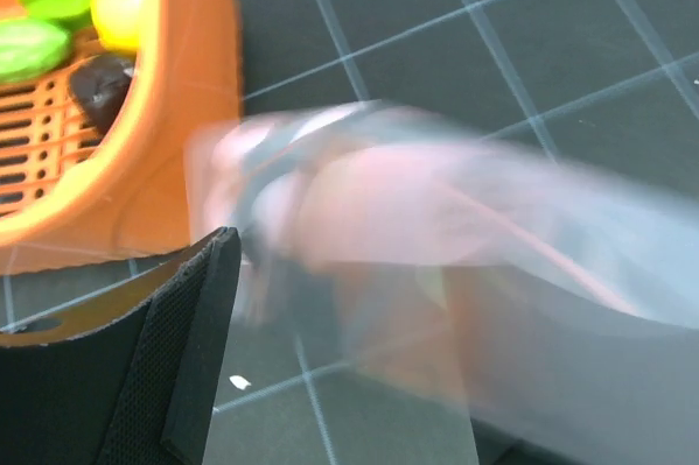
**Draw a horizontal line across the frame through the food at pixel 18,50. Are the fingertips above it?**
No

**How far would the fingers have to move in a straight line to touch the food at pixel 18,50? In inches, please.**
About 13.4 in

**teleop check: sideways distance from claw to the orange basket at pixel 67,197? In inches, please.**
Left: 4.1 in

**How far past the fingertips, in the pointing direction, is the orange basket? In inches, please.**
About 1.1 in

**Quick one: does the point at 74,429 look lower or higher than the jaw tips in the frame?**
Lower

